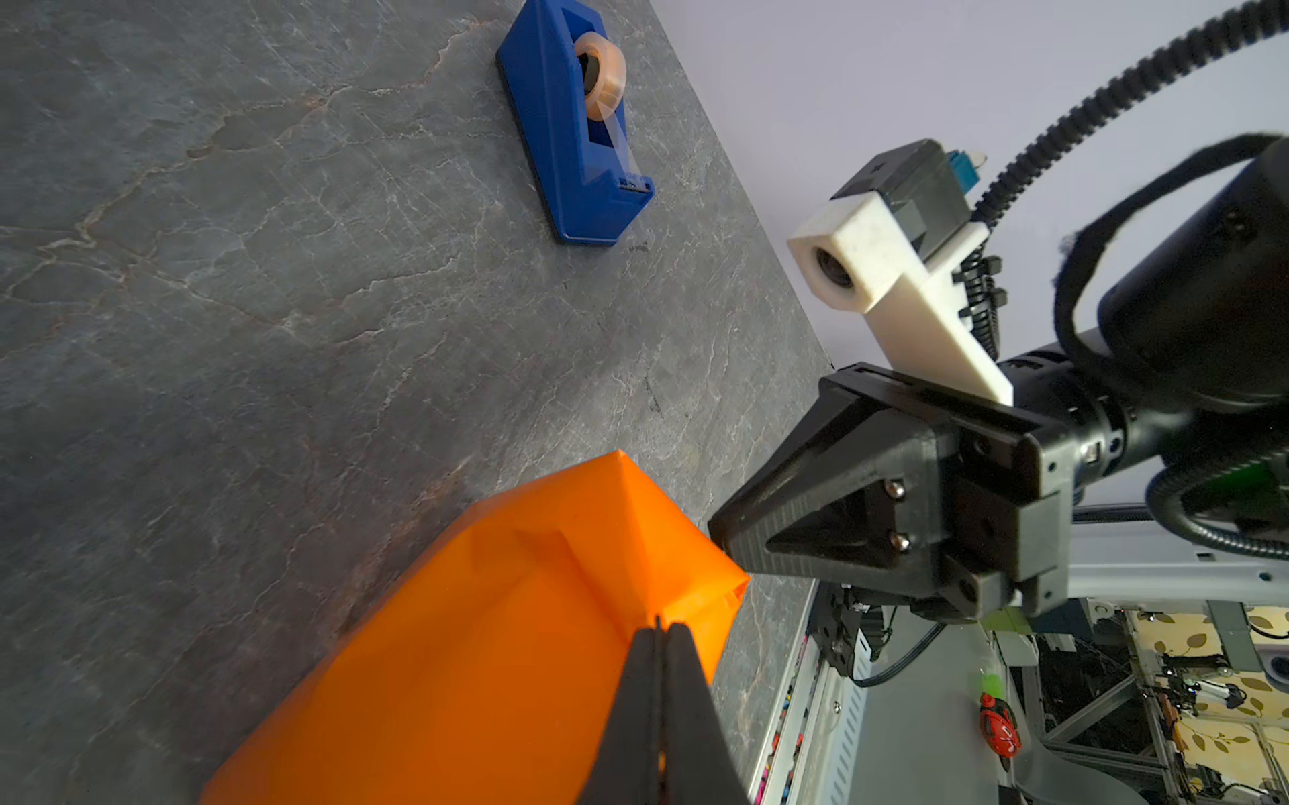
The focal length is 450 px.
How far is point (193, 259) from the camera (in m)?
0.197
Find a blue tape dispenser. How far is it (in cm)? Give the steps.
Pixel: (561, 62)
Endpoints: (524, 138), (622, 104)
Span in the image = sqrt((622 - 524)**2 + (138 - 104)**2) = 104 px
True span ~ 7.7 cm
Distance = focal length * true span / span in the image = 450 * 7.7 / 104 = 33.3 cm
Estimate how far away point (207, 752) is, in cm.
16.4
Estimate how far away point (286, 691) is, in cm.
18.2
